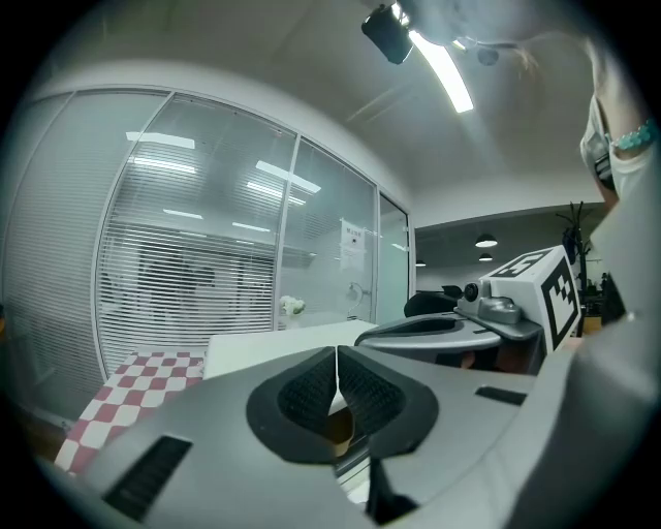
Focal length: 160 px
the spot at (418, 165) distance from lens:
87.8 inches
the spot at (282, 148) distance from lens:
39.4 inches
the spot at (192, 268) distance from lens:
25.6 inches
